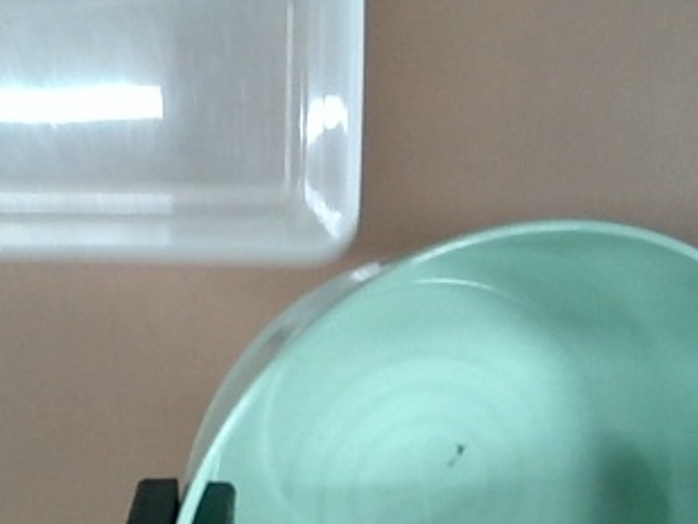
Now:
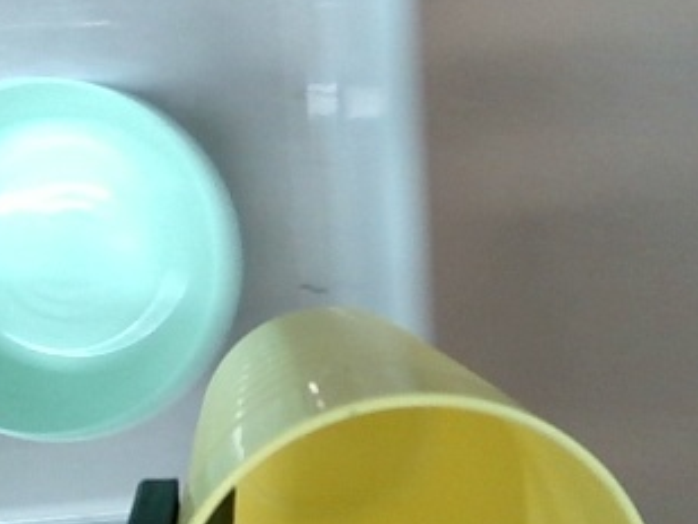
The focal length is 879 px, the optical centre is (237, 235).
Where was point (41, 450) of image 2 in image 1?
[13, 137]
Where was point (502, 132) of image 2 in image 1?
out of view
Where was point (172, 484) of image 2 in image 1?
on the gripper
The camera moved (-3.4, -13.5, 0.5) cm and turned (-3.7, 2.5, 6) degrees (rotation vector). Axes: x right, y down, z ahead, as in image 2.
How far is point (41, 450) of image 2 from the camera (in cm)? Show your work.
In image 1: (13, 137)
Lens distortion: small
With the camera's turn undone = (13, 137) rotated by (3.7, -2.5, -6) degrees = (-43, 104)
Shift in y = 104 - 450 = -346 px
Pixels from centre = 104 - 235 = -131 px
Depth = (focal length · move down - pixels from centre · move ahead) / shift = (879 · (-13.5) - (-131) · 0.5) / (-346) = (-11866.5 - (-65.5)) / (-346) = -11801 / (-346) = 34.1 cm
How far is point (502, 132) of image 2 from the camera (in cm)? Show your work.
In image 1: out of view, so can't triangulate
Depth ≈ 33.1 cm
